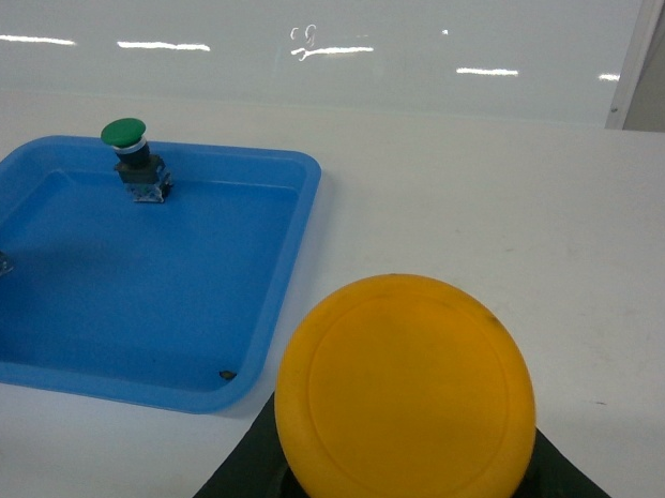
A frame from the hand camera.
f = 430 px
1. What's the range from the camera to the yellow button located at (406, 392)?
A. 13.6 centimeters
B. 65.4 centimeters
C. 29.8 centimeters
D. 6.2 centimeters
D
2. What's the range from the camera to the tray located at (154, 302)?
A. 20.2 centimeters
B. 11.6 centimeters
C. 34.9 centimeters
C
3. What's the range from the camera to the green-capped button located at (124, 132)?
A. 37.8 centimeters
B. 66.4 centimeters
A
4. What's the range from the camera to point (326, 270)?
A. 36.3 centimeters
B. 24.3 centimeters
A
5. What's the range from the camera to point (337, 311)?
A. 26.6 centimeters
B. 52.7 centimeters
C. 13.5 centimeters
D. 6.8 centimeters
D
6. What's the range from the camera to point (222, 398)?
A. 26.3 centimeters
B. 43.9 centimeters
A
